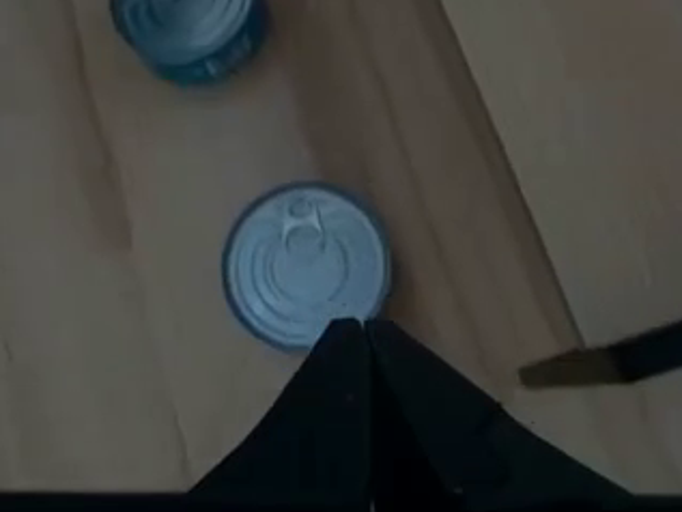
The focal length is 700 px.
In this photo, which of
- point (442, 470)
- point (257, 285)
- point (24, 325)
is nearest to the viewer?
point (442, 470)

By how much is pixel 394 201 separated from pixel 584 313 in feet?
0.370

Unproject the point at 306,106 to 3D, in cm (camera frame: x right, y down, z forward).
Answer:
(-2.0, -8.6, 39.8)

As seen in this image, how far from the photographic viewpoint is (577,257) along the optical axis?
37.0 centimetres

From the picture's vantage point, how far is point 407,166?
38.6 cm

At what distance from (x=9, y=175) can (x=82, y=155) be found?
48 millimetres

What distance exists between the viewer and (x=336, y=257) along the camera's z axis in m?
0.349

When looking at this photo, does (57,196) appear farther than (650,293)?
Yes

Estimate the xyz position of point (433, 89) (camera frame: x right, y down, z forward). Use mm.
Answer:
(51, -94, 393)

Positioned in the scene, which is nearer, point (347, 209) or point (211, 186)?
point (347, 209)

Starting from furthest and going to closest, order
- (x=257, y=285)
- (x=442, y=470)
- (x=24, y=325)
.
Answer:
(x=24, y=325) > (x=257, y=285) > (x=442, y=470)

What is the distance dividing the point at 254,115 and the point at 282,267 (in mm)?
102

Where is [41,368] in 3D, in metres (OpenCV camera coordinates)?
(-0.169, 0.064, 0.384)

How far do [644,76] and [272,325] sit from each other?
9.48 inches

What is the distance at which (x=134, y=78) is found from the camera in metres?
0.411

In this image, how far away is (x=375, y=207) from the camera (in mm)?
384

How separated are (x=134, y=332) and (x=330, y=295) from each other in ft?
0.387

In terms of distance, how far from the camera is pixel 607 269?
368mm

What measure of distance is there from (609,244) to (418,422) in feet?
1.067

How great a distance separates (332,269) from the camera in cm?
34.9

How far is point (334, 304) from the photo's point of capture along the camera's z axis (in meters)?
0.345

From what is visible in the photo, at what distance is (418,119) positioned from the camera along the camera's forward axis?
0.390 m

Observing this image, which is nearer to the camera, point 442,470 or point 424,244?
point 442,470
